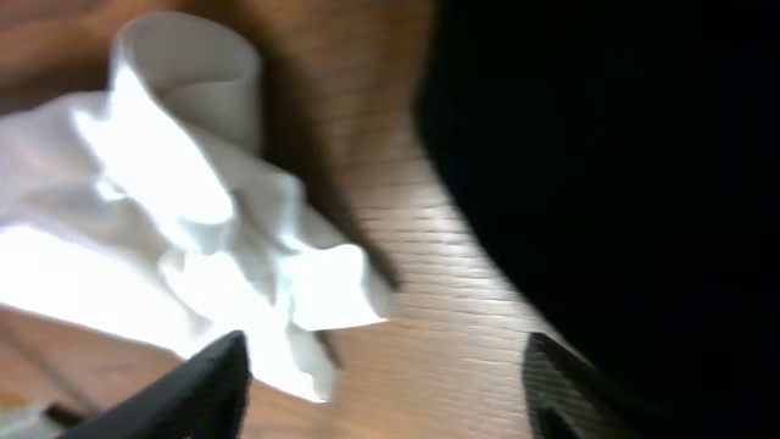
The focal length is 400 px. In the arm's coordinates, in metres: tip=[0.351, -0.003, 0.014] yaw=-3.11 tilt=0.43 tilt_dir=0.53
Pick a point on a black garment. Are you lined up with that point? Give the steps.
Black garment: at (600, 115)
Going straight down, the gripper lands at: (419, 290)
Gap right in the image ≈ 0.031 m
Gap up in the image ≈ 0.058 m
Image right, in the arm's axes = (cos(yaw), sin(yaw)) = (cos(-3.11), sin(-3.11)) = (-1.000, -0.032)
Image up, in the arm's axes = (-sin(yaw), cos(yaw)) = (0.032, -1.000)
Move = gap right × image right + gap up × image up = 0.031 × (-1.000, -0.032) + 0.058 × (0.032, -1.000) = (-0.029, -0.059) m
Goal = tip + move = (0.351, -0.003) + (-0.029, -0.059) = (0.322, -0.062) m
Distance to move = √((-0.029)² + (-0.059)²) = 0.066 m
Lined up (within 0.02 m)? 0.066 ≥ 0.02, so no
